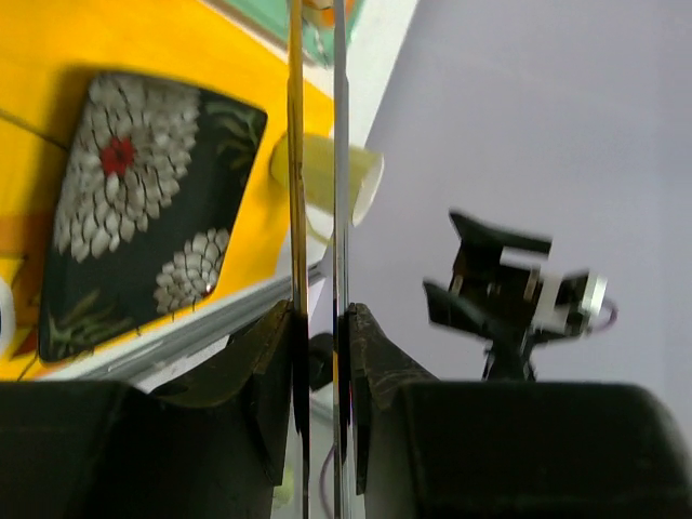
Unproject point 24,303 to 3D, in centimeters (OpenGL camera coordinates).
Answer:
(-19.3, -2.4, -25.8)

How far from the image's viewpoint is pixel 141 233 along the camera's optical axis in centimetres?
31.9

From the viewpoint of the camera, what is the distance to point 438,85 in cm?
80.3

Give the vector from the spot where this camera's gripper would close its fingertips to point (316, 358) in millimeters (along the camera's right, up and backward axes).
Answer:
(-26, -121, -470)

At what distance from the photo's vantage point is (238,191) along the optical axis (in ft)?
1.31

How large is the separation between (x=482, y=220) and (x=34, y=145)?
754mm

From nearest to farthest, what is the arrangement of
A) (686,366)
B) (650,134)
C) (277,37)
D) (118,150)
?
(118,150) → (277,37) → (650,134) → (686,366)

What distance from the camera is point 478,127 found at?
2.619ft

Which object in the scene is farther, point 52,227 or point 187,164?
point 187,164

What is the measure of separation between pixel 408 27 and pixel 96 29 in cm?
62.9

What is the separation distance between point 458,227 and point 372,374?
0.43 meters

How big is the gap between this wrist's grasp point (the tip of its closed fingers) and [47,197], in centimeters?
19.0

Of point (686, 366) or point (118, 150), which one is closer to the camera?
point (118, 150)

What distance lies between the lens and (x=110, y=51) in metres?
0.23

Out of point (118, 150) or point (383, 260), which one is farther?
point (383, 260)

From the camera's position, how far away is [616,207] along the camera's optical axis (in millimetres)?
756

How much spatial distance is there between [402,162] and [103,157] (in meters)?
0.67

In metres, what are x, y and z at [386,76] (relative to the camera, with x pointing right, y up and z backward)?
(0.084, 0.325, -0.732)

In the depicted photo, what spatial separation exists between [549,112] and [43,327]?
81.6cm

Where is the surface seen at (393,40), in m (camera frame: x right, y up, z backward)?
(0.089, 0.361, -0.682)

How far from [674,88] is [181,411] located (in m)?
0.92

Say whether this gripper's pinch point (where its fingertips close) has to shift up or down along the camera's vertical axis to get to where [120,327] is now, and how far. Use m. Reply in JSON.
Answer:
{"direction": "down", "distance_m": 0.032}

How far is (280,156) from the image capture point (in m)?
0.47

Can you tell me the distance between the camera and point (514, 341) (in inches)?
18.26

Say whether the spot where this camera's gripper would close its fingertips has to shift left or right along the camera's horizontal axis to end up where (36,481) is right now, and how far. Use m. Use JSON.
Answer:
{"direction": "left", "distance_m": 0.017}

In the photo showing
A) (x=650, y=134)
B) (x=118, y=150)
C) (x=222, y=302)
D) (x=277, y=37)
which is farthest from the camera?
(x=650, y=134)

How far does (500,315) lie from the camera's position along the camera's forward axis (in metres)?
0.47
